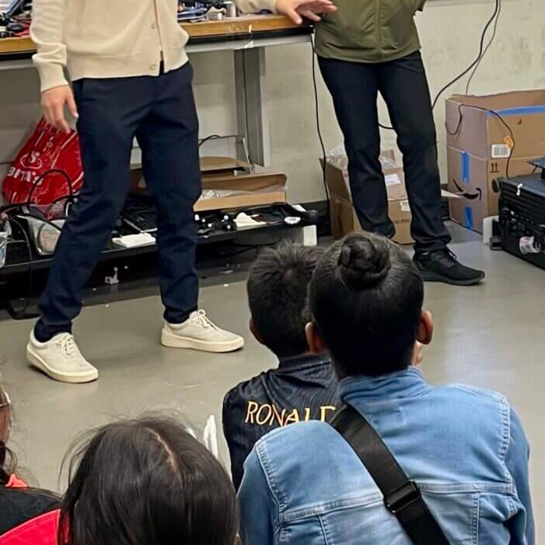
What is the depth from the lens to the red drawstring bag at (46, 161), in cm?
588.3
